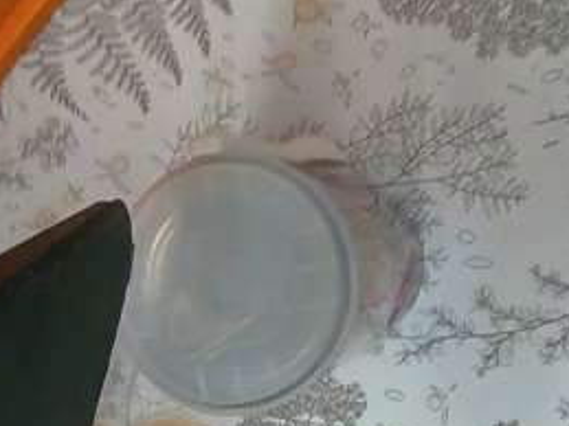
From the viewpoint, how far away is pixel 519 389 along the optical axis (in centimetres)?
33.9

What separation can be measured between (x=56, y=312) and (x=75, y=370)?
13 mm

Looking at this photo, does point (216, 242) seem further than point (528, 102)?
No

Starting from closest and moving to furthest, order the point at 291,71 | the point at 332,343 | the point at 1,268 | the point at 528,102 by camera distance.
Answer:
the point at 1,268, the point at 332,343, the point at 528,102, the point at 291,71

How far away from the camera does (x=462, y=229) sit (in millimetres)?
346

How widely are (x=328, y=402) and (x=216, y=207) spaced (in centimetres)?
16.2

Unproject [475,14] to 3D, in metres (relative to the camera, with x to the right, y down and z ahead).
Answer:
(0.079, -0.082, 0.347)

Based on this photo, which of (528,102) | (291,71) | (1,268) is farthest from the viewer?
(291,71)

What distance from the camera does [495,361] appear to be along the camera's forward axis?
342 millimetres

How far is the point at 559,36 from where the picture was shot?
1.105ft

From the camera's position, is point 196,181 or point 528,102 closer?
point 196,181

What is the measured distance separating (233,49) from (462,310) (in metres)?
0.148

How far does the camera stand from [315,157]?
36.5cm

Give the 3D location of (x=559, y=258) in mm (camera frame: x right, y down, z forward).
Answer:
(109, 18, 335)

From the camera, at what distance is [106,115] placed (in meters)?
0.393

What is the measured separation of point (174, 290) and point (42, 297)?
4.42 inches

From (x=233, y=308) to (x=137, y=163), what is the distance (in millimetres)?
179

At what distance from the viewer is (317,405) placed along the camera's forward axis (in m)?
0.362

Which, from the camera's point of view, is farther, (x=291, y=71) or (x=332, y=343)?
(x=291, y=71)

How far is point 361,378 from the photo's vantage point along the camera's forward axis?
357 mm

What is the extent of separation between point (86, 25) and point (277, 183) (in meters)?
0.214

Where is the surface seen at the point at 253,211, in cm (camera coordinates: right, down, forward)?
(-0.7, -0.1, 22.1)

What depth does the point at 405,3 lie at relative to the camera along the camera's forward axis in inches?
13.99
